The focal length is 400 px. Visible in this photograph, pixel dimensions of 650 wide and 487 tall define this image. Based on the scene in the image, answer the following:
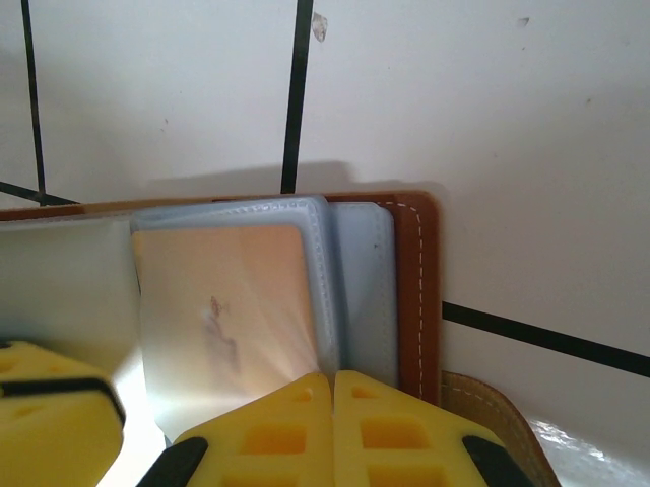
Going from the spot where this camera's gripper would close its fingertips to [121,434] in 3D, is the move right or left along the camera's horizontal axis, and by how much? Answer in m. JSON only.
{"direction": "left", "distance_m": 0.050}

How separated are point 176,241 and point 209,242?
10 mm

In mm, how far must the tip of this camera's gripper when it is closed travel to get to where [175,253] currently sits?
52

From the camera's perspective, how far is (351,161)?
0.090 meters

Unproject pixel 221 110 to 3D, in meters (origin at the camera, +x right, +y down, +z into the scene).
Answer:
(-0.026, -0.035, 0.101)

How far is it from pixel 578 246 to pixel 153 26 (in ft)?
0.373

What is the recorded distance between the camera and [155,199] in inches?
4.64

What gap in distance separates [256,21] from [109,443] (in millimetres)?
102

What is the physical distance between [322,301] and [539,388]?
1.91 inches

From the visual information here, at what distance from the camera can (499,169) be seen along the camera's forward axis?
0.253 feet

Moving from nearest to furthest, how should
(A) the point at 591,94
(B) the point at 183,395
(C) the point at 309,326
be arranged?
(A) the point at 591,94 < (C) the point at 309,326 < (B) the point at 183,395

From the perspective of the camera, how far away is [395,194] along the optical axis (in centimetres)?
8.6

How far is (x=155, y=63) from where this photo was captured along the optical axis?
0.352ft

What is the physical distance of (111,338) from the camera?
11.8cm

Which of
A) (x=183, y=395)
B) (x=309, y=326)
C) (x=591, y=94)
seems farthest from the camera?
(x=183, y=395)

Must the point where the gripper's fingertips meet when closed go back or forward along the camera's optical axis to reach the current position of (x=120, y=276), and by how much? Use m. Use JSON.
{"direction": "forward", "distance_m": 0.019}

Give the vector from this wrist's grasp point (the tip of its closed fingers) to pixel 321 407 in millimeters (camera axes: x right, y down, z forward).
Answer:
(-3, -5, -20)

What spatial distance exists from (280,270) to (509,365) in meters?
0.053

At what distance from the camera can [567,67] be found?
0.069 m

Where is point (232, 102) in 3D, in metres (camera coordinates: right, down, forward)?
(-0.023, -0.036, 0.100)

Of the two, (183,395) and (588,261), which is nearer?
(588,261)

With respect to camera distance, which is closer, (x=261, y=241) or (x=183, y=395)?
(x=261, y=241)

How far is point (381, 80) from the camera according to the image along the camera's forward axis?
83mm

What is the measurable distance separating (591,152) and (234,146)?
78 mm

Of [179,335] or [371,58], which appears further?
[179,335]

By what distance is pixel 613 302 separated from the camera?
74 millimetres

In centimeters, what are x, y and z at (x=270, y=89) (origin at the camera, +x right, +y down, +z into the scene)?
(-1.3, -3.7, 9.4)
